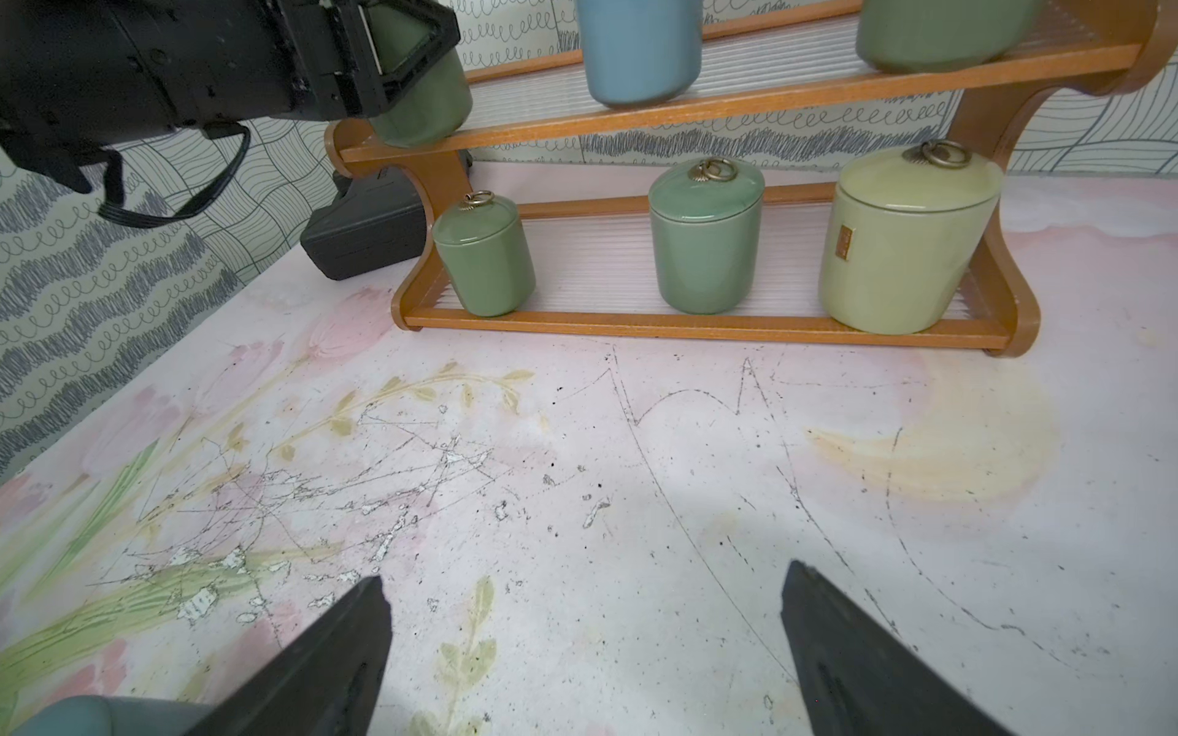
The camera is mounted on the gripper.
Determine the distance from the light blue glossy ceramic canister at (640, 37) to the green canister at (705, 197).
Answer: about 3.7 in
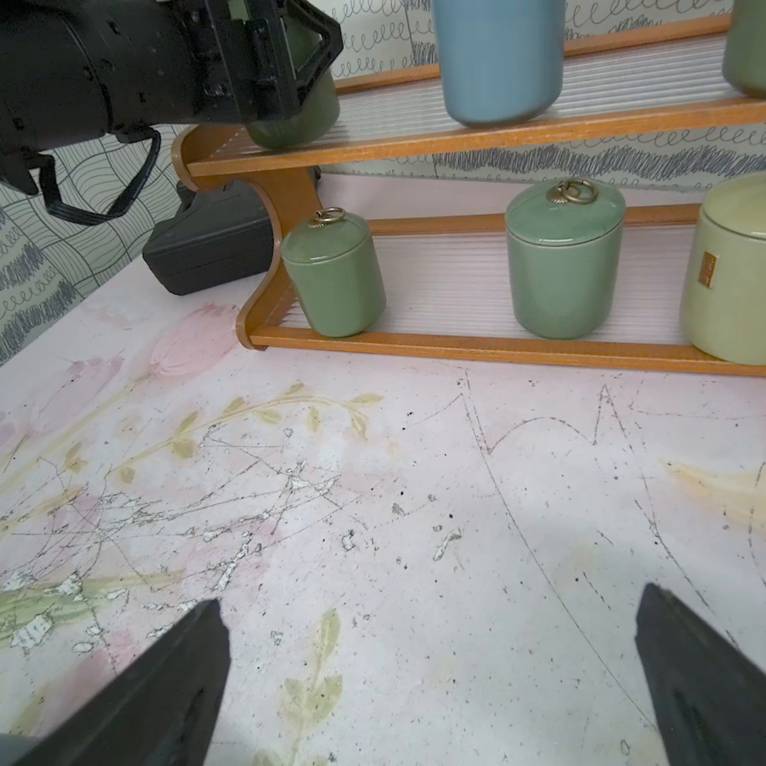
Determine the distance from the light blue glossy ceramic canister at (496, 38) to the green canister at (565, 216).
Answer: about 4.0 in
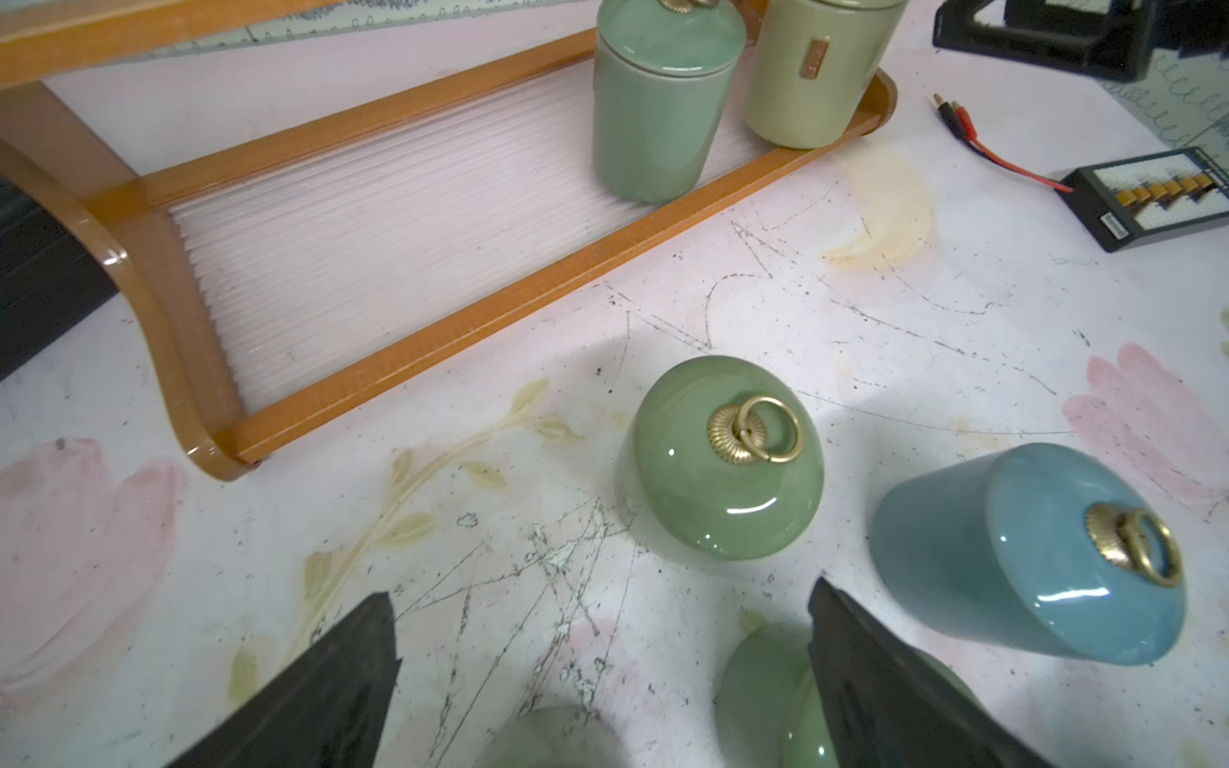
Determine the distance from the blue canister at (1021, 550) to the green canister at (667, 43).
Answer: about 9.9 in
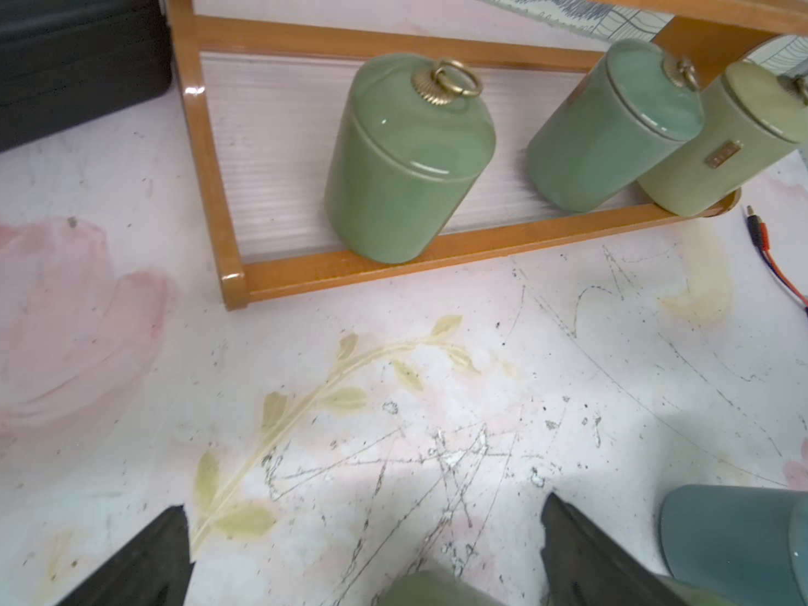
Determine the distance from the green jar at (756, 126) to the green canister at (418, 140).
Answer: about 11.4 in
